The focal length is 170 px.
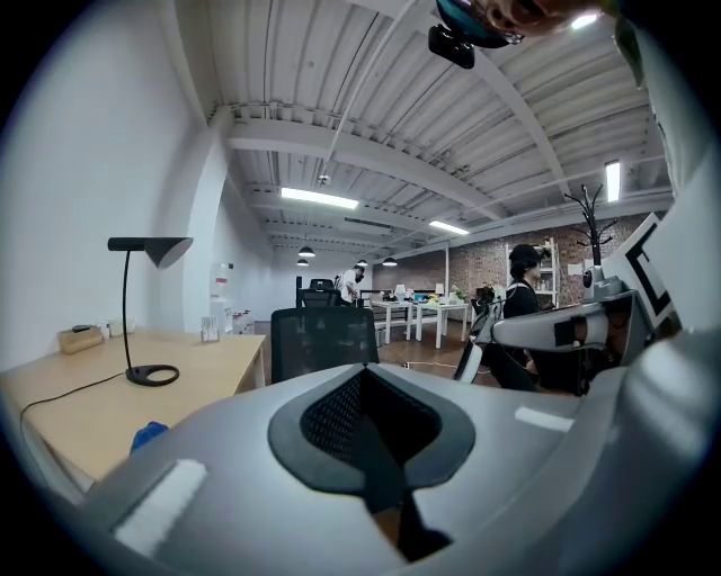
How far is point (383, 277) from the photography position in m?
5.51

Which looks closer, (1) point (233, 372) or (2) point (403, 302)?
(1) point (233, 372)

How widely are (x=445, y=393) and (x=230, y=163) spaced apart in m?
3.08

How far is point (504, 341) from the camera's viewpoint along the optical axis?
0.13 m

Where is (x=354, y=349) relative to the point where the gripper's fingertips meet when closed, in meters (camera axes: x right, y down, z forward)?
(-0.043, 0.259, 0.651)

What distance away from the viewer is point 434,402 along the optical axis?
6.0 centimetres

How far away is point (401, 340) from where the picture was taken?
10.698ft

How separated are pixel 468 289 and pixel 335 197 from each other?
438.2 cm

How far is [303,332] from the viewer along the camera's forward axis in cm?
72.8

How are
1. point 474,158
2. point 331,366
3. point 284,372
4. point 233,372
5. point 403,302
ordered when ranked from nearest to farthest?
point 233,372 < point 284,372 < point 331,366 < point 474,158 < point 403,302

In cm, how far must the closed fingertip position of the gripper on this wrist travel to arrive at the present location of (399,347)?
305.8

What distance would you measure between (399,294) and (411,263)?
7.988ft

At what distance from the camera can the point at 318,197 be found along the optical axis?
2404 millimetres

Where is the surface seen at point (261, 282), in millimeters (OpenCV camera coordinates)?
(-2890, 7, 4505)

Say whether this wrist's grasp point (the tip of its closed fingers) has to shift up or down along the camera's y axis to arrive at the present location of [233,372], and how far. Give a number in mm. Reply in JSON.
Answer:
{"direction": "down", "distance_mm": 282}

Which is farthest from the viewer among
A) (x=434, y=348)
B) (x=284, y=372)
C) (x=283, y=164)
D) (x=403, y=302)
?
(x=403, y=302)

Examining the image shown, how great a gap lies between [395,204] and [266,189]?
2.90 m

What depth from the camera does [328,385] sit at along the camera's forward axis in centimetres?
8.0

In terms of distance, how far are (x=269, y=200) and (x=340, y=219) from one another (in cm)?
179.7

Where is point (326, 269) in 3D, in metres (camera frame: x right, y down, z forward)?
(-1.113, -0.418, 5.225)

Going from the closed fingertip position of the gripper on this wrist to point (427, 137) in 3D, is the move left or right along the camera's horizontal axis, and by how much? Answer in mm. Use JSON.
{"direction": "right", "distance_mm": 855}

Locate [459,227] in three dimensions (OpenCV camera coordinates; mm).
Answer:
(2278, -1290, 3559)

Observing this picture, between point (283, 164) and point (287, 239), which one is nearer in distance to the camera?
point (283, 164)

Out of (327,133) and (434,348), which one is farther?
(434,348)

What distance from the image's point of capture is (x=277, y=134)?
1.40 meters

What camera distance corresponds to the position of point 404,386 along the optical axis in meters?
0.08

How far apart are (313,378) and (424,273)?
5765 millimetres
